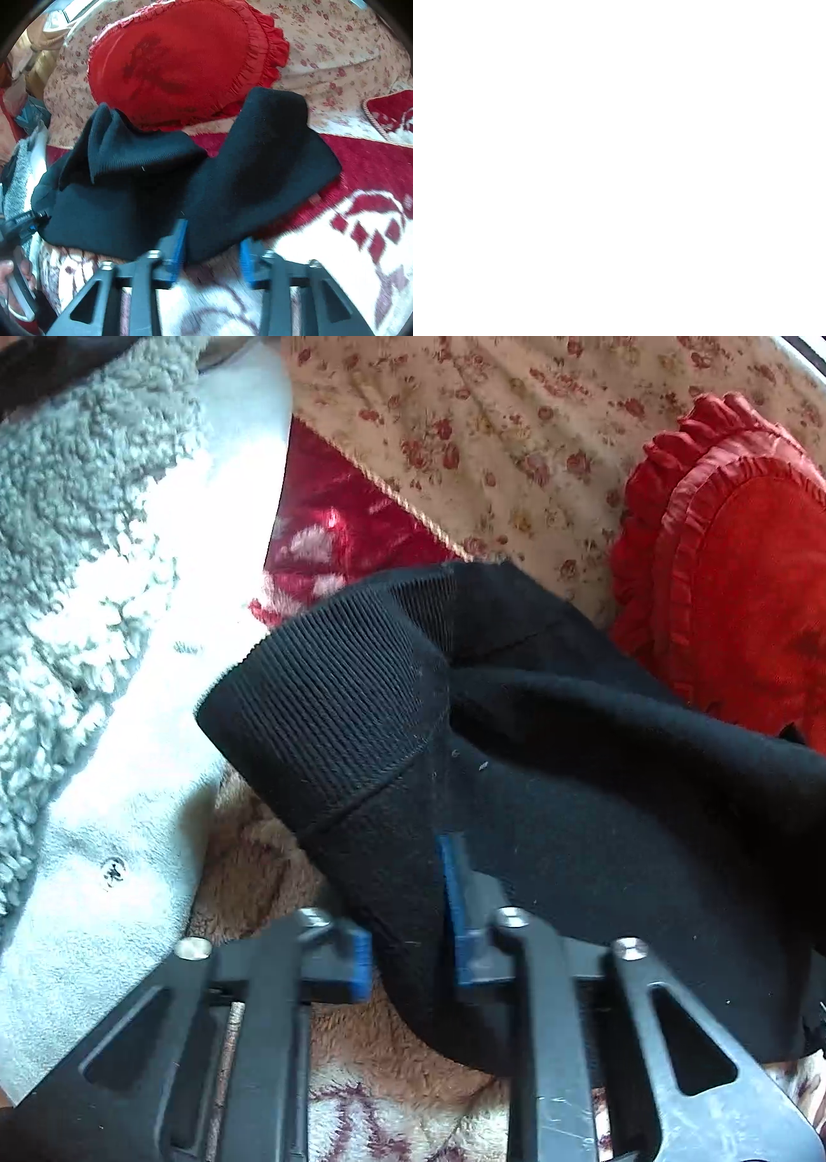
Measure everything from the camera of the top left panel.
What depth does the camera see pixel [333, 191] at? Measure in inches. 4.5 inches
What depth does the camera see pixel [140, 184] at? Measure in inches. 6.7 inches
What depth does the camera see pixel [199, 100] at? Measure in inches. 9.7 inches
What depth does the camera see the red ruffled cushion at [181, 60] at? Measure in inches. 7.6 inches
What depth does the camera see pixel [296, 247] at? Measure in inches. 3.9 inches
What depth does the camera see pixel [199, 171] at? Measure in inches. 6.3 inches
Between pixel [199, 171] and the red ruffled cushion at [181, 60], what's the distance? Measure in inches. 7.4 inches
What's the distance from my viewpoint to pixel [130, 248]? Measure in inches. 5.0 inches
